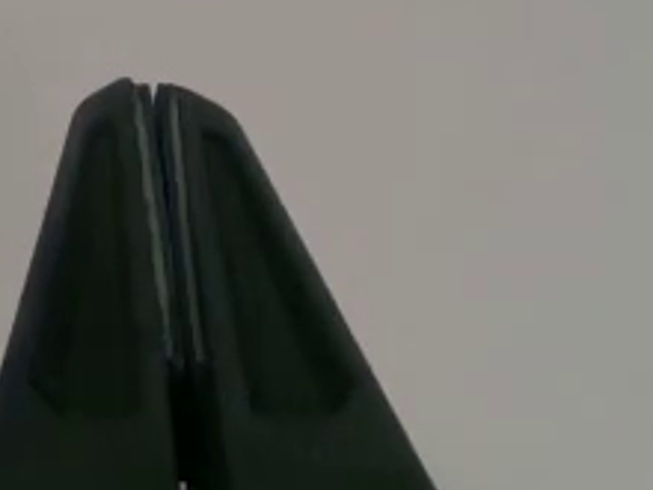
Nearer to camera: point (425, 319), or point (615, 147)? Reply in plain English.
Point (425, 319) is nearer.

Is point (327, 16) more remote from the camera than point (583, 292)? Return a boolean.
True

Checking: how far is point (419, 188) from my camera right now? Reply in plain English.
Looks like 37.6cm.

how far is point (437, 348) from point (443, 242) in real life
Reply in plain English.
Straight line: 4.3cm.

